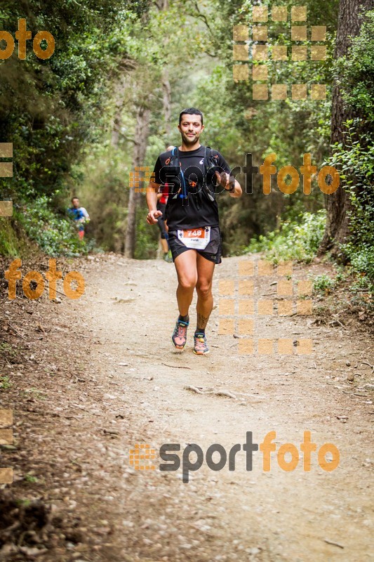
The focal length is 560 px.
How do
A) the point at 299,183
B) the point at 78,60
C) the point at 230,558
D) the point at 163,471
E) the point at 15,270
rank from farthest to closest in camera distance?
the point at 299,183, the point at 78,60, the point at 15,270, the point at 163,471, the point at 230,558

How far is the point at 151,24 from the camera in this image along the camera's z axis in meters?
19.2

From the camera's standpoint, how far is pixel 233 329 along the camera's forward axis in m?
7.94

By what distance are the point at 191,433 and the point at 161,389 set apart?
104cm

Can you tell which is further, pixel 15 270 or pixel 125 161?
pixel 125 161

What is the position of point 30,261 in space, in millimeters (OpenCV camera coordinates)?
(-2784, -343, 9992)

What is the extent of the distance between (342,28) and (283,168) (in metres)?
10.9

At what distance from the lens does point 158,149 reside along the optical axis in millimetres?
30359

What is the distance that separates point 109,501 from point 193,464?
0.77 metres

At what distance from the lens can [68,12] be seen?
327 inches

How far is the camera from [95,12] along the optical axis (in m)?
9.33

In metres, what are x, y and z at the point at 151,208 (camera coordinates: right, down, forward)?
(-0.40, -0.80, 6.25)

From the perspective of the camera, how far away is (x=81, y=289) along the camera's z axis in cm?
1008

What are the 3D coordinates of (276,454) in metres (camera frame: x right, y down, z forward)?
(0.62, 1.19, 3.87)

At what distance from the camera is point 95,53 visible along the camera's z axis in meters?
12.9

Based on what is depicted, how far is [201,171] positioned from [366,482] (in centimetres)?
357

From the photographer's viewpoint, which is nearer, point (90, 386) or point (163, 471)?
point (163, 471)

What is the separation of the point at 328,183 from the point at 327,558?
7.94 m

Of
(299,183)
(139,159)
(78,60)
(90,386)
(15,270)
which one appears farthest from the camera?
(139,159)

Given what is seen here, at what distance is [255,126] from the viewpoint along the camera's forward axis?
891 inches

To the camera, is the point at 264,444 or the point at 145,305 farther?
the point at 145,305

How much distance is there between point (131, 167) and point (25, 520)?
24.5 meters

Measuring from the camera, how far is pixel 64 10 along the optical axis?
8203mm
